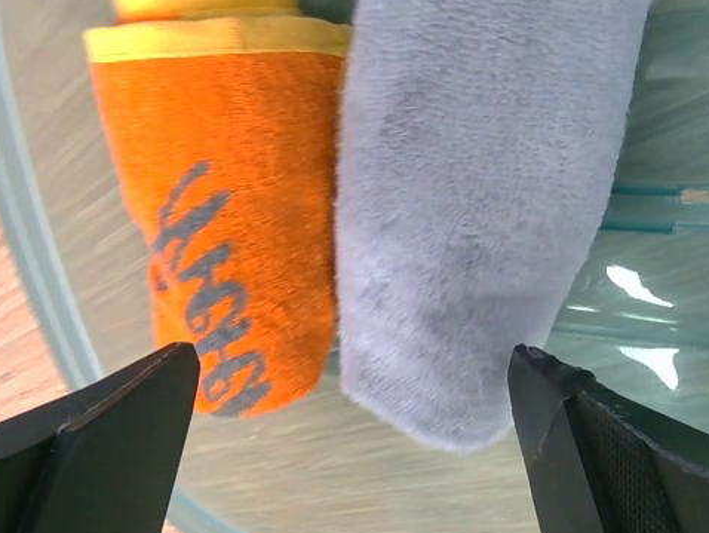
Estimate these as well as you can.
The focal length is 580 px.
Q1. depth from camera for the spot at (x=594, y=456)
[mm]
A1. Roughly 95 mm from the viewpoint.

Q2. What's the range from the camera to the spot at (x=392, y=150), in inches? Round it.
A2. Roughly 6 in.

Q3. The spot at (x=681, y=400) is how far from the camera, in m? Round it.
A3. Depth: 0.19 m.

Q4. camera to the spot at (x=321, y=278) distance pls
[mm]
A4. About 203 mm.

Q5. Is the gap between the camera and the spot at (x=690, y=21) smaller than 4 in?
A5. No.

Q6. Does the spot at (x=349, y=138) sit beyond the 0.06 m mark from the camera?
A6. Yes.

